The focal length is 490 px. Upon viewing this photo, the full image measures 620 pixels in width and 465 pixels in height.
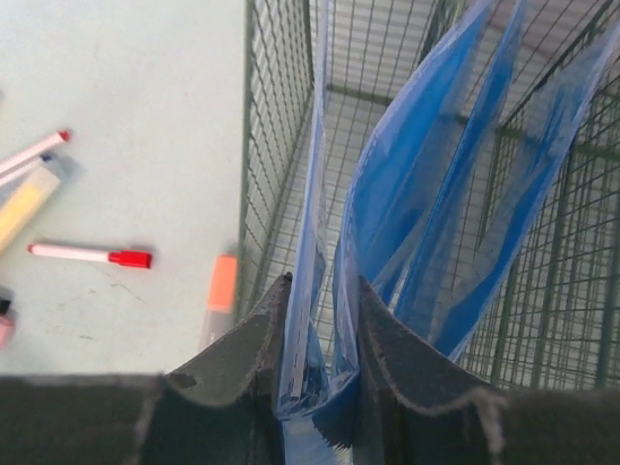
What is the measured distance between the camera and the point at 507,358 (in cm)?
39.0

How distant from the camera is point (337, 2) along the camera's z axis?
1.534 ft

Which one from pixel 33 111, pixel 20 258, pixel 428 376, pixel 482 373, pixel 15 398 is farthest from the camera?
pixel 33 111

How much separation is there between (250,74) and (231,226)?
0.714ft

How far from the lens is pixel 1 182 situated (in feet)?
1.420

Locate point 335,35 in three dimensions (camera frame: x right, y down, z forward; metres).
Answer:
(0.024, -0.187, 0.459)

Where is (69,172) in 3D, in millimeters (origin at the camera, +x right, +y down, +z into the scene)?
(-215, -54, 440)

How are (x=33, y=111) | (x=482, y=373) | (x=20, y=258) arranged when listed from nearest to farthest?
(x=482, y=373), (x=20, y=258), (x=33, y=111)

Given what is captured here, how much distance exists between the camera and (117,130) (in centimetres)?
44.7

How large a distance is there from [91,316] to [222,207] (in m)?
0.142

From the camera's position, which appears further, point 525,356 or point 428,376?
point 525,356

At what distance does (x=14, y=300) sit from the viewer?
0.418 m

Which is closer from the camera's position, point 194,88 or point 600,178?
point 600,178

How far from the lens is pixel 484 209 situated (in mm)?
413

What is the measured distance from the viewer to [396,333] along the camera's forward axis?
0.097m

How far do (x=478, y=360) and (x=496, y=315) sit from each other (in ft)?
0.131

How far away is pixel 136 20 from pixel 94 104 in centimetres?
9.3

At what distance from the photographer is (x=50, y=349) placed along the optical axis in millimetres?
408

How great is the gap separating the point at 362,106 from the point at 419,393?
0.400 m

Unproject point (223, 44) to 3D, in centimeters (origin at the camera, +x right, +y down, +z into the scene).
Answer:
(-8.2, -17.8, 46.2)

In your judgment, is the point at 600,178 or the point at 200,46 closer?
the point at 600,178

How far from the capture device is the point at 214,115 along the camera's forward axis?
0.447m

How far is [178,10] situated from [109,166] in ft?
0.548
